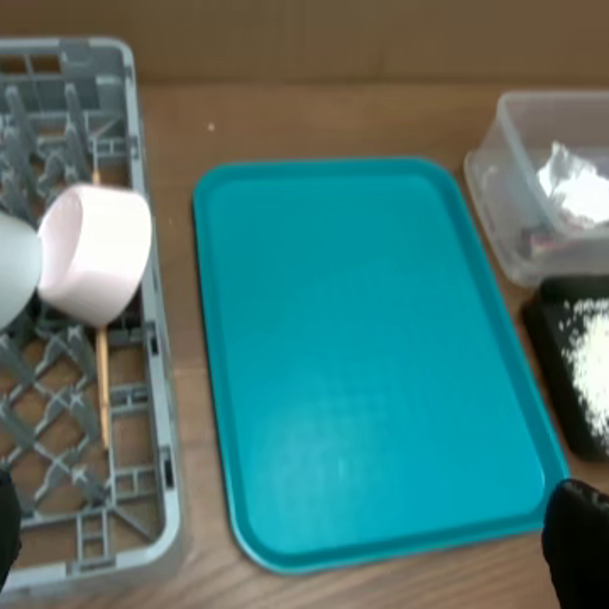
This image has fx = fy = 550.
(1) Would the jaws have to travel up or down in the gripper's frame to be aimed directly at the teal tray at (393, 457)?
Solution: down
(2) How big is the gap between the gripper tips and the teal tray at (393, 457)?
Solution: 0.414 meters
